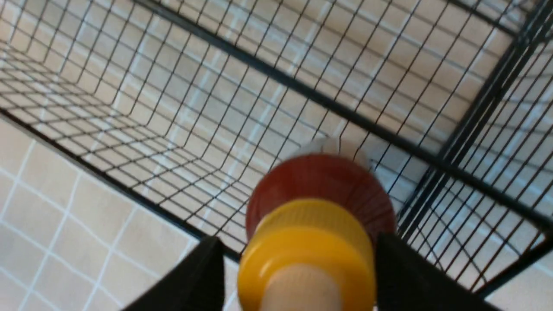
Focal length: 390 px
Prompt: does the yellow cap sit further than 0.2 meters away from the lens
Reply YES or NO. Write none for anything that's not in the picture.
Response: NO

